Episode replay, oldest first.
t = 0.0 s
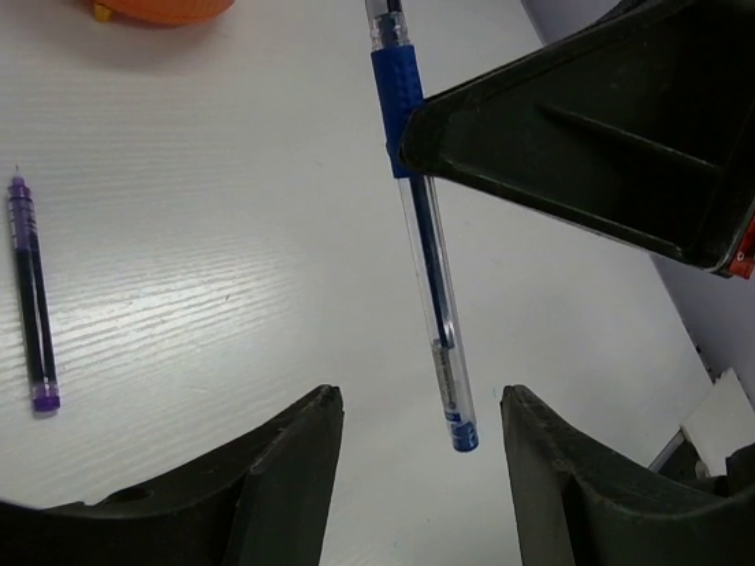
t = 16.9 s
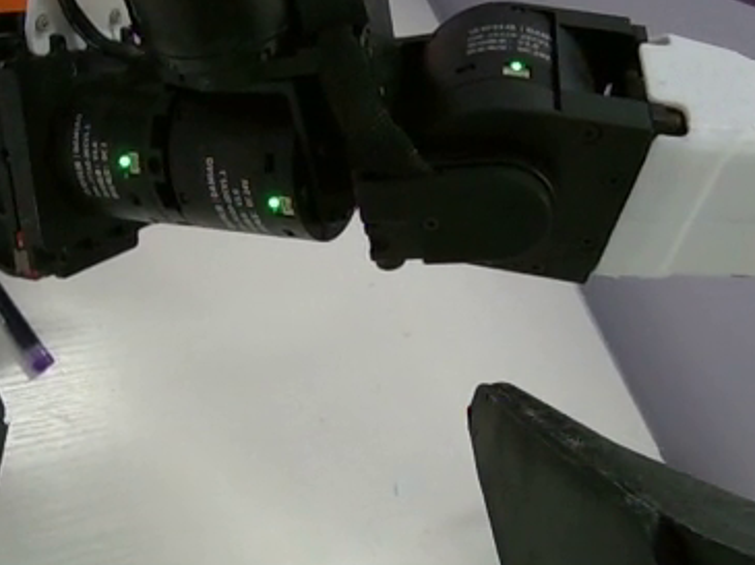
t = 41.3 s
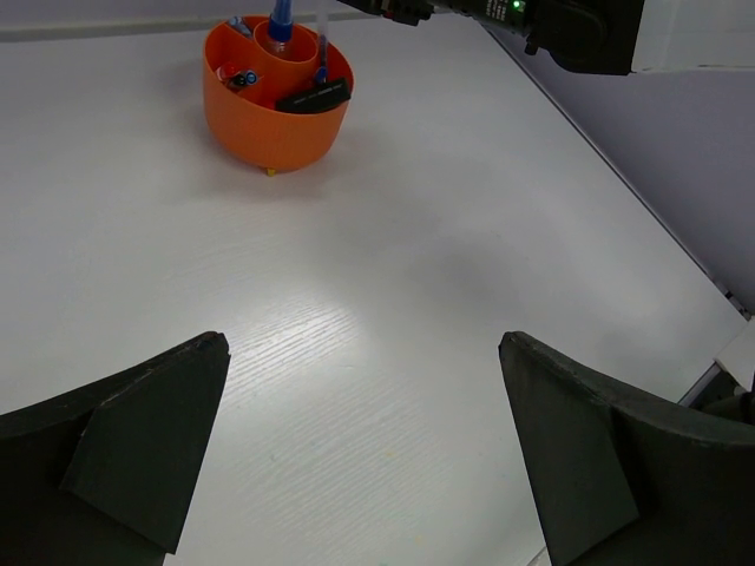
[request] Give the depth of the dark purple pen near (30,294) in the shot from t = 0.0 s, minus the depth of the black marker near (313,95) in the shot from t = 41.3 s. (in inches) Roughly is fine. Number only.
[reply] -7
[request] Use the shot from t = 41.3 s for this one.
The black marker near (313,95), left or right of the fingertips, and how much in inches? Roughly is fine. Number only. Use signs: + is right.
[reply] -2
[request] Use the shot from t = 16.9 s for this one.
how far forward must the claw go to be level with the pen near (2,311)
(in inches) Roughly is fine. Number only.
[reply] 6
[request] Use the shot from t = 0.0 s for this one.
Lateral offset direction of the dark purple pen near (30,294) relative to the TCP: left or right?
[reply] left
